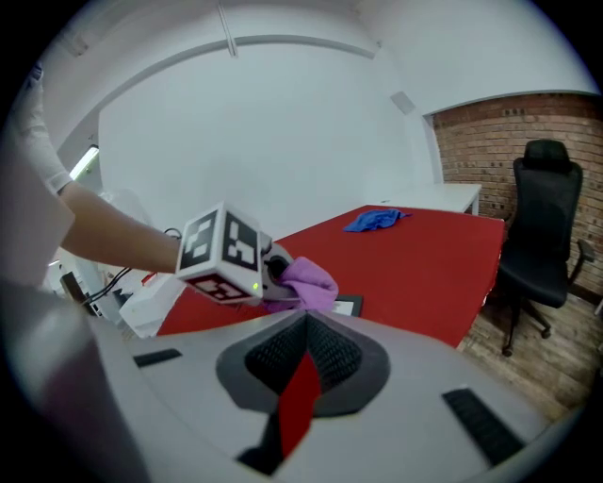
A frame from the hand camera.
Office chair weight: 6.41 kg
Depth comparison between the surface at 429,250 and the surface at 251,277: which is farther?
the surface at 429,250

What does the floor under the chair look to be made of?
It looks like wood, or a wood-effect covering.

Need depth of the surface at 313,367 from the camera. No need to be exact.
0.17 m

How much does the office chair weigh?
The office chair weighs 6.41 kg.

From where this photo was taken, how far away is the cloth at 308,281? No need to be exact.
0.23 m

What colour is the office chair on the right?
The office chair is black.

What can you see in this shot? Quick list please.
A red-topped table, two cloths, a cube with black-and-white square patterns, an office chair, a brick wall, a white table and part of a person's arm.

